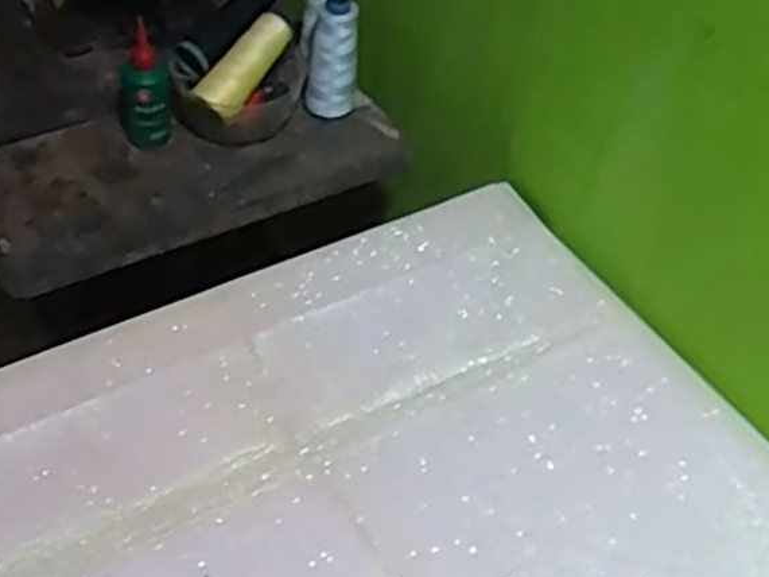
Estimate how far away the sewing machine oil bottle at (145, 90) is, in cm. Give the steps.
Edges: (140, 16), (139, 148)
Actual size ≈ 11.7 cm
Apparent size = √((140 - 139)² + (148 - 16)²) = 132 px
Focal length ≈ 920 px
Distance = focal length × actual size / apparent size = 920 × 11.7 / 132 = 81.5 cm
